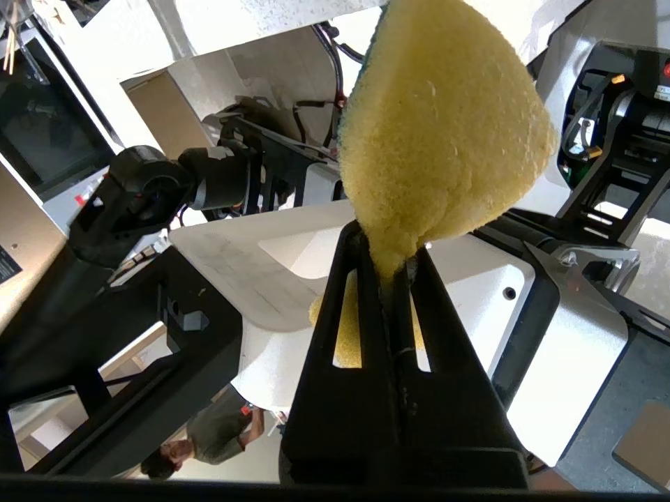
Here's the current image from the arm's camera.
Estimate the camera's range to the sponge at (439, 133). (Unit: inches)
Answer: 4.0 in.
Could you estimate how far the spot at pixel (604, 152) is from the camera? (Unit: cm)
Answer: 85.7 cm.
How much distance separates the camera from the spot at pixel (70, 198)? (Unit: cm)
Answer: 137.4 cm.
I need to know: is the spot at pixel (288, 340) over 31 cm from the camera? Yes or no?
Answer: No.
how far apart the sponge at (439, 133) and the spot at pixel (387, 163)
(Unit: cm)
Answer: 1.4 cm.
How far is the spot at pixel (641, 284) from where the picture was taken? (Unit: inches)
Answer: 41.3 in.
